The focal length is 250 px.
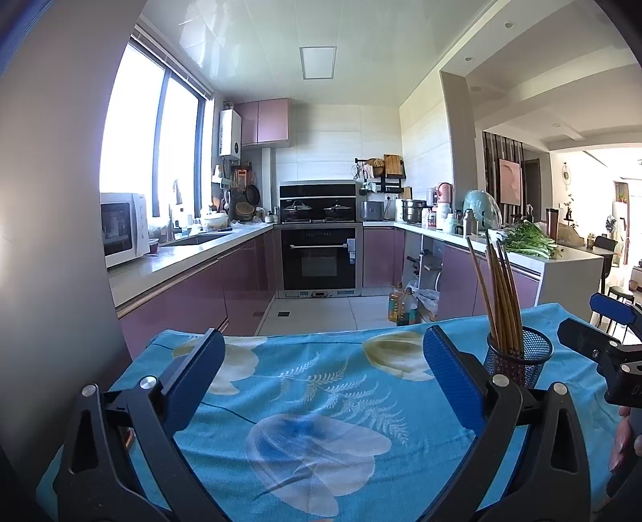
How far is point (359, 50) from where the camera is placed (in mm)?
1474

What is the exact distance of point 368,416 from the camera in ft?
0.80

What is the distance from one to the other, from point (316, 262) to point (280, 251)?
0.38m

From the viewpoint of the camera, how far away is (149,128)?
1241 mm

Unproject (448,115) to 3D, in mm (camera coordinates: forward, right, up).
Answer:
(1603, 1038, 1194)

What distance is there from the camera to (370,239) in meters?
2.50

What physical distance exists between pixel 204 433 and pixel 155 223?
4.629ft

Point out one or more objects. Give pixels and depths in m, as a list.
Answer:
- bare cloth [313, 422]: 0.238 m

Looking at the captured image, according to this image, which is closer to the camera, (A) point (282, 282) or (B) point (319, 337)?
(B) point (319, 337)

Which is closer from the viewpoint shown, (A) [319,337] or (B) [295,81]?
(A) [319,337]

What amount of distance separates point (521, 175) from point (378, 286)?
10.203 feet

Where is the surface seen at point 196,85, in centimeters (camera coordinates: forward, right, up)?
(162.9, -116.6, 159.7)

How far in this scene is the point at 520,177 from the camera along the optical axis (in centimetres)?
288.8

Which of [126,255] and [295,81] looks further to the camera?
[295,81]

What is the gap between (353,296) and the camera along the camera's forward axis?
2.63m

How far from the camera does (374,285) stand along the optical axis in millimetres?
2613

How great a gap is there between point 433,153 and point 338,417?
7.758 feet

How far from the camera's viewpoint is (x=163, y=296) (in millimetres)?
628
